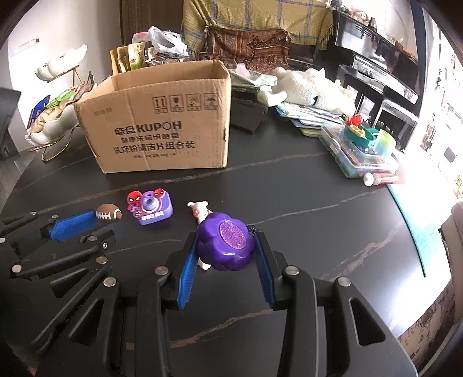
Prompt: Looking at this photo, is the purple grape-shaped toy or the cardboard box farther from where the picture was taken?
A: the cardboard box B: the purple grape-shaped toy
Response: A: the cardboard box

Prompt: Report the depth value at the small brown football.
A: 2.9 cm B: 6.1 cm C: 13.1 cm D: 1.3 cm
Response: C: 13.1 cm

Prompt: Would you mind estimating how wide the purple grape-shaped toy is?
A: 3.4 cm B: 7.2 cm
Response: A: 3.4 cm

